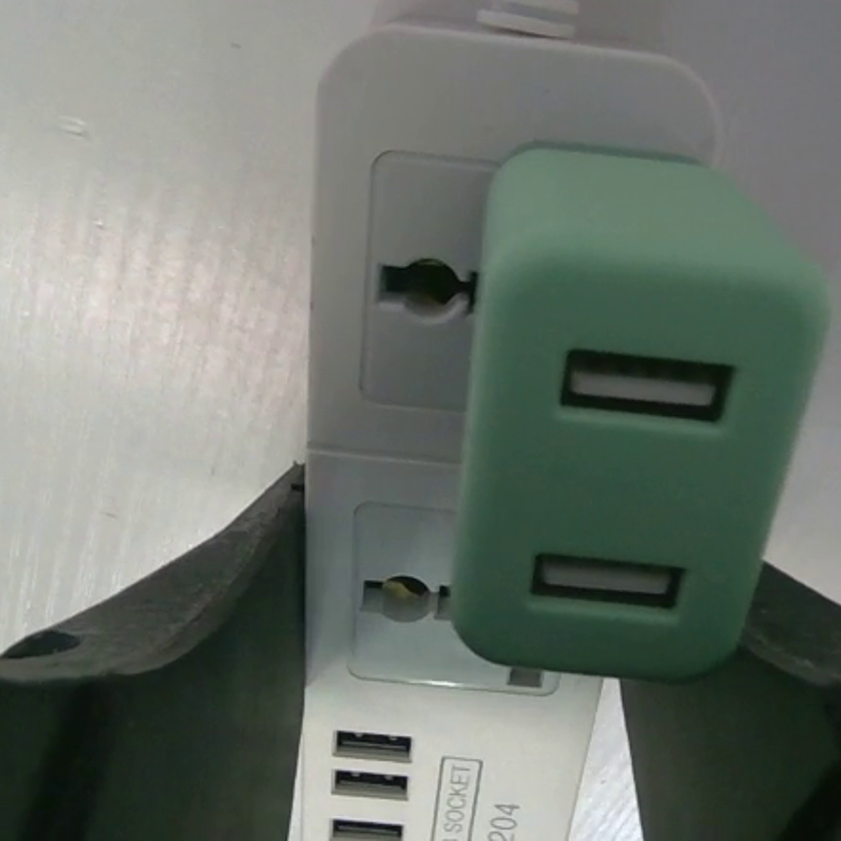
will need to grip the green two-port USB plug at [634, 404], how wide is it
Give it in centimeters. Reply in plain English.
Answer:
The real-world width of the green two-port USB plug at [634, 404] is close to 2.8 centimeters.
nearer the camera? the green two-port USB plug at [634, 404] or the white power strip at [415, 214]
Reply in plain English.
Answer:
Looking at the green two-port USB plug at [634, 404] and the white power strip at [415, 214], the camera sits closer to the green two-port USB plug.
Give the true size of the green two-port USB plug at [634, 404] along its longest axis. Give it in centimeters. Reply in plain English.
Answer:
Taking its longest dimension, the green two-port USB plug at [634, 404] measures about 5.2 centimeters.
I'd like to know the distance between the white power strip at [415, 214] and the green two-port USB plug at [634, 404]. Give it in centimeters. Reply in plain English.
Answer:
A straight line from the white power strip at [415, 214] to the green two-port USB plug at [634, 404] would be 3.6 centimeters long.
